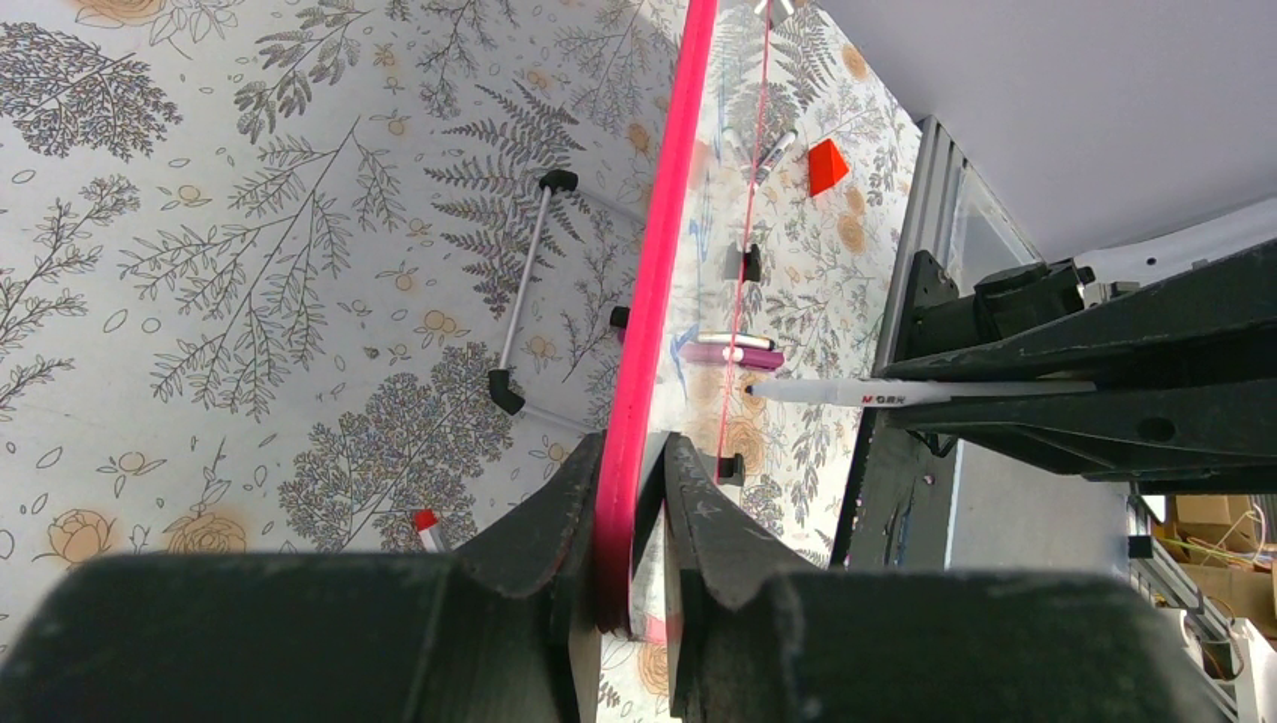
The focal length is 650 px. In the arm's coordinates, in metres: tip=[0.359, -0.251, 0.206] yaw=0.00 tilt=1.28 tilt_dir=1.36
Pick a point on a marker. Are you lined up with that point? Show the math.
Marker: at (848, 392)
Where the gripper would land if lowered vertically: (395, 520)
Error right in the image ≈ 0.099 m
Error up in the image ≈ 0.035 m
Image right, in the arm's axes = (cos(yaw), sin(yaw)) = (cos(0.00), sin(0.00)) = (1.000, 0.000)
Image up, in the arm's axes = (-sin(yaw), cos(yaw)) = (0.000, 1.000)
Move = error right × image right + error up × image up = 0.099 × (1.000, 0.000) + 0.035 × (0.000, 1.000) = (0.099, 0.035) m
New position = tip + move = (0.359, -0.251) + (0.099, 0.035) = (0.458, -0.216) m
Distance to move = √(0.099² + 0.035²) = 0.105 m
Lined up (within 0.02 m)? 0.105 ≥ 0.02, so no
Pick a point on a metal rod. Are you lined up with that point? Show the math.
Metal rod: at (529, 262)
Where the gripper would land if lowered vertically: (395, 520)
Error right in the image ≈ 0.056 m
Error up in the image ≈ 0.149 m
Image right, in the arm's axes = (cos(yaw), sin(yaw)) = (cos(0.00), sin(0.00)) = (1.000, 0.000)
Image up, in the arm's axes = (-sin(yaw), cos(yaw)) = (0.000, 1.000)
Move = error right × image right + error up × image up = 0.056 × (1.000, 0.000) + 0.149 × (0.000, 1.000) = (0.056, 0.149) m
New position = tip + move = (0.359, -0.251) + (0.056, 0.149) = (0.415, -0.102) m
Distance to move = √(0.056² + 0.149²) = 0.159 m
Lined up (within 0.02 m)? 0.159 ≥ 0.02, so no
